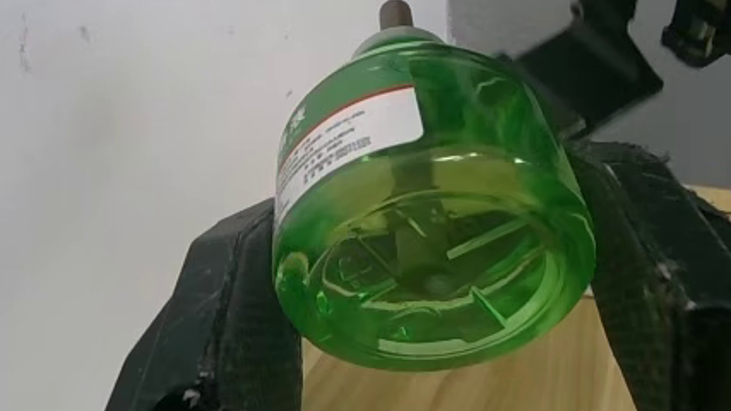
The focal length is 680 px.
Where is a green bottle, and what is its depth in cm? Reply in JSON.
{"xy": [433, 244], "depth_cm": 8.4}
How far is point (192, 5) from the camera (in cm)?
30.8
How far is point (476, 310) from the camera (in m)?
0.09
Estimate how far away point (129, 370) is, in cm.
6.8
